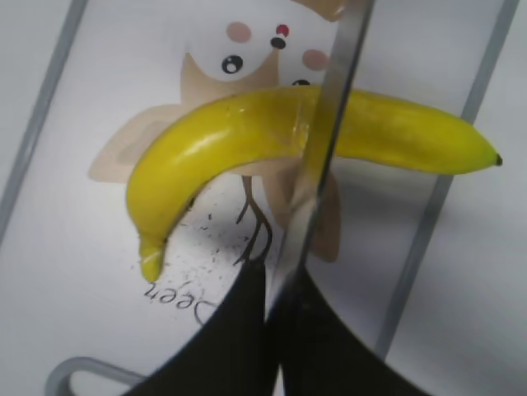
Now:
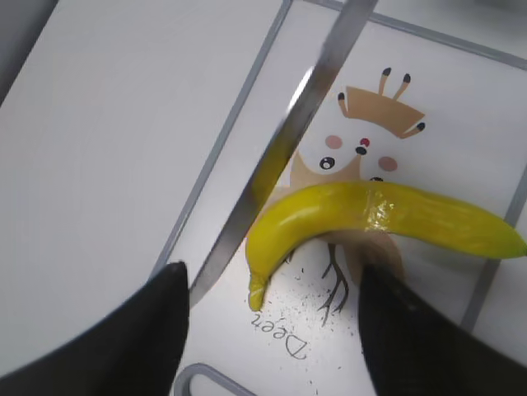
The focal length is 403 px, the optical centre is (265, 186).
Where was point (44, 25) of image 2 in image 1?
out of view
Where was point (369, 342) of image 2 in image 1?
on the gripper
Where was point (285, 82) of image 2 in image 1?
out of view
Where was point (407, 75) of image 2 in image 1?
out of view
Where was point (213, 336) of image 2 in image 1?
[97, 319]
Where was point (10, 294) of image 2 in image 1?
out of view
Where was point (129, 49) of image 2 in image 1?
out of view
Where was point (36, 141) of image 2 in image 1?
out of view
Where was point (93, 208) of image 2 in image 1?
out of view
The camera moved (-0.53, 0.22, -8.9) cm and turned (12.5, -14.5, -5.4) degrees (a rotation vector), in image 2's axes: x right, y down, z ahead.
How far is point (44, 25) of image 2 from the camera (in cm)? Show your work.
In image 1: out of view, so can't triangulate
Depth ≈ 40.6 cm
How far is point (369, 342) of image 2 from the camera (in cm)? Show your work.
In image 1: it moves with the camera, so can't triangulate
Depth ≈ 10.9 cm
